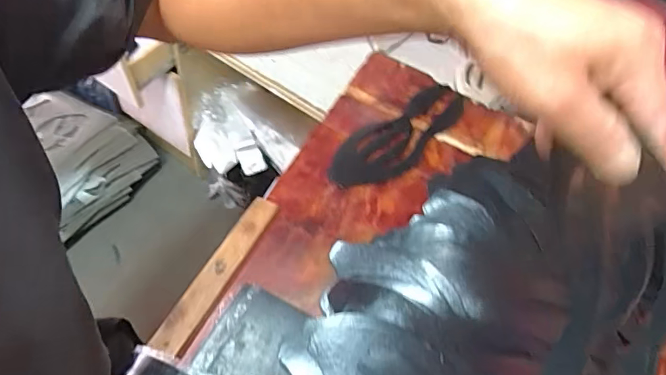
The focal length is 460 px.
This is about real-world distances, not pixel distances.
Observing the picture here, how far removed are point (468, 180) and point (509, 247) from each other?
0.109m

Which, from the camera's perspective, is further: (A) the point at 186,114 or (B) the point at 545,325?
(A) the point at 186,114

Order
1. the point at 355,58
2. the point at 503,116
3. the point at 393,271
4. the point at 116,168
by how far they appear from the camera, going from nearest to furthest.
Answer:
the point at 393,271
the point at 503,116
the point at 355,58
the point at 116,168

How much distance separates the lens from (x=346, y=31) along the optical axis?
29.0 cm

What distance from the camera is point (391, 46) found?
1.004m

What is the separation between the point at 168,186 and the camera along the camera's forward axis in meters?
1.561

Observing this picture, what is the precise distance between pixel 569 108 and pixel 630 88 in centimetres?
2.9

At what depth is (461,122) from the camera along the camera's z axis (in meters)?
0.732

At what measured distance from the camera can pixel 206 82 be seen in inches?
48.05

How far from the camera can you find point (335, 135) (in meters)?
0.697

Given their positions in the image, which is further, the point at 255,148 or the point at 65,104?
the point at 65,104

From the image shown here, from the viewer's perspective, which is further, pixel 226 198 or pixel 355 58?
pixel 226 198

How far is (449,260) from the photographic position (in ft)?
1.880

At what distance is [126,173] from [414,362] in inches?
47.79

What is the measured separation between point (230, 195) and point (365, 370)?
44.08 inches

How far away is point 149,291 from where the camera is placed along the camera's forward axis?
1420 mm

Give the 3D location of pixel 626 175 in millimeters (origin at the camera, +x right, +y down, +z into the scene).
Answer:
(155, -6, 243)

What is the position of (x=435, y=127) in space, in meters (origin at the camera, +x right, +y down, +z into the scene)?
(0.163, -0.094, 0.728)

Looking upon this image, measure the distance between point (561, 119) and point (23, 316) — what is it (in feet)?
1.042

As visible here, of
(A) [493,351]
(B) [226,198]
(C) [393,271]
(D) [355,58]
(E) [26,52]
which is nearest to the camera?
(E) [26,52]

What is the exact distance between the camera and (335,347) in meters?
0.500

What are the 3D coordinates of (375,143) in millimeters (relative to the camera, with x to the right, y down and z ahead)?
(65, -67, 703)

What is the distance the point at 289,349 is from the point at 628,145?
1.302 feet
